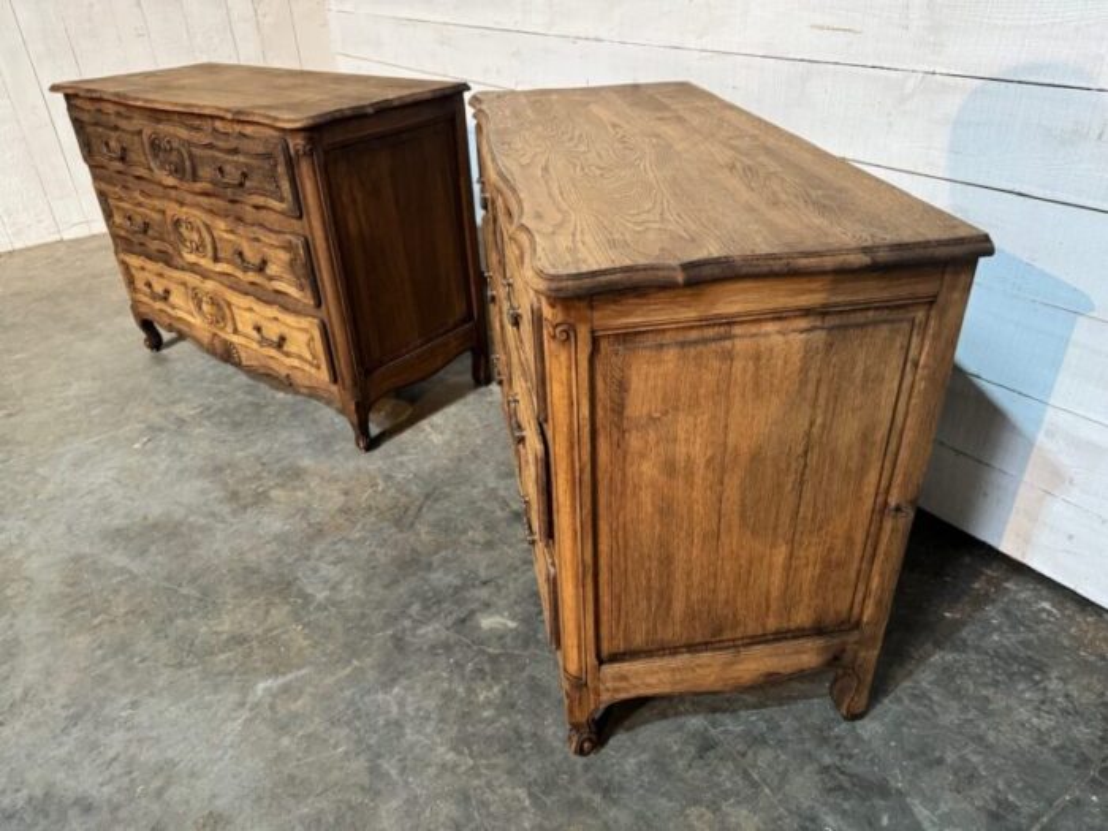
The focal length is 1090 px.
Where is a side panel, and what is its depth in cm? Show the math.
Pixel: (743, 474)
Endpoints: (610, 660), (857, 309)
Size in the image = √((857 - 610)² + (660 - 309)²) = 429 px
Physical size ≈ 73.1 cm
Distance = focal length · physical size / size in the image = 1090 · 73.1 / 429 = 185.7 cm
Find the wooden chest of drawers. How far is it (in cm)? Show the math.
Pixel: (711, 388)
Endpoints: (664, 84), (754, 683)
Size in the image = √((754 - 664)² + (683 - 84)²) = 606 px
Physical size ≈ 103.4 cm
Distance = focal length · physical size / size in the image = 1090 · 103.4 / 606 = 186.0 cm
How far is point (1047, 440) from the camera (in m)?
2.381
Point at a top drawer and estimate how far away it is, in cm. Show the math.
Pixel: (190, 155)
Endpoints: (73, 125), (293, 181)
Size in the image = √((293 - 73)² + (181 - 125)²) = 227 px
Physical size ≈ 60.6 cm
Distance = focal length · physical size / size in the image = 1090 · 60.6 / 227 = 291.0 cm
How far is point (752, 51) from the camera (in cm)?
270.6
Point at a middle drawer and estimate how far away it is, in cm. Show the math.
Pixel: (211, 242)
Endpoints: (100, 203), (314, 277)
Size in the image = √((314 - 100)² + (277 - 203)²) = 226 px
Physical size ≈ 63.6 cm
Distance = focal length · physical size / size in the image = 1090 · 63.6 / 226 = 306.7 cm
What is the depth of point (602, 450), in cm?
180.6
